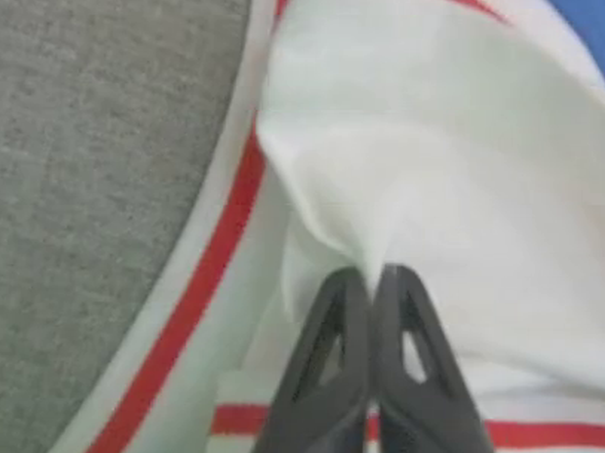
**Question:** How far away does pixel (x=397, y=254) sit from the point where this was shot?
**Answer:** approx. 4.4 in

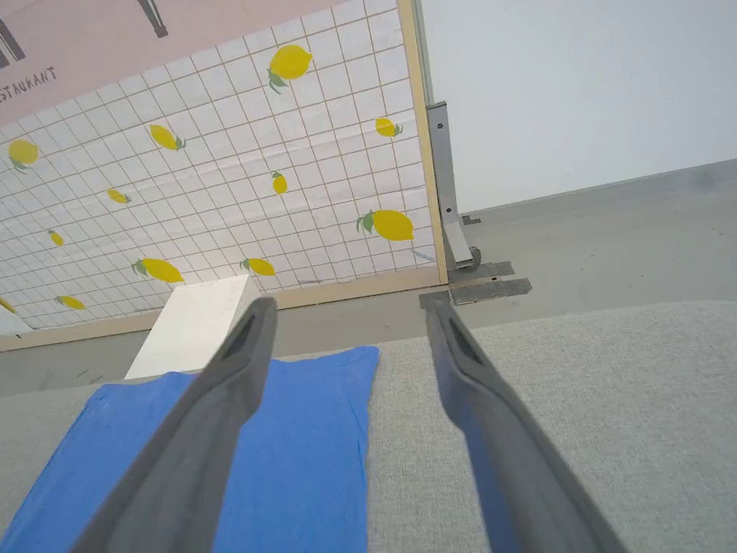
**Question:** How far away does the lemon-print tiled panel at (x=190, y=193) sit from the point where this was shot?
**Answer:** approx. 30.8 in

